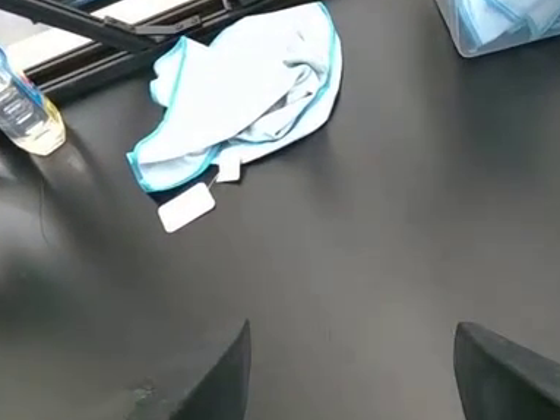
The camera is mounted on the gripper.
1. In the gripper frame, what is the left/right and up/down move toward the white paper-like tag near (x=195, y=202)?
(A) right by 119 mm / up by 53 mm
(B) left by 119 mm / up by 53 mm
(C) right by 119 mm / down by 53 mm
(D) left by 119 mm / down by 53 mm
(D)
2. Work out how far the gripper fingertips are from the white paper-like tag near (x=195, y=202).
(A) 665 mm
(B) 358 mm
(B)
